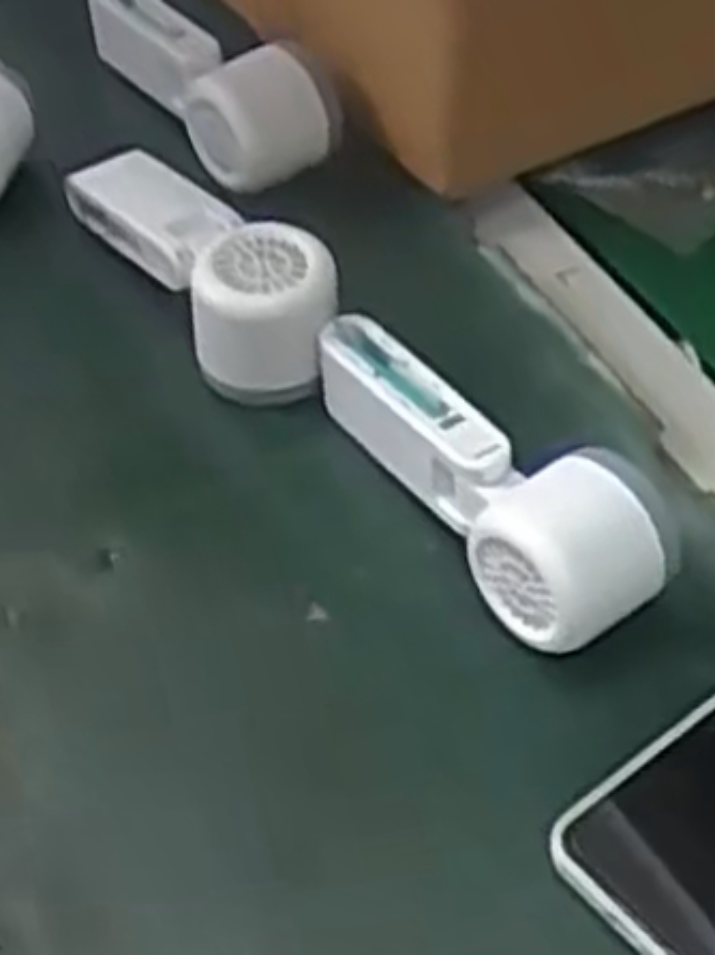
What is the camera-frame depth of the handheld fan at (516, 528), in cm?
59.1
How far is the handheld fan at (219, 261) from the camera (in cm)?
67.0
